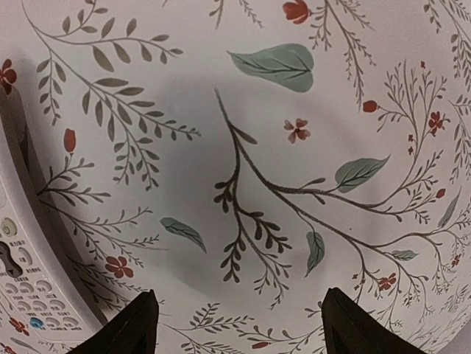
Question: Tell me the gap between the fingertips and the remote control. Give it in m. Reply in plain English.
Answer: roughly 0.086 m

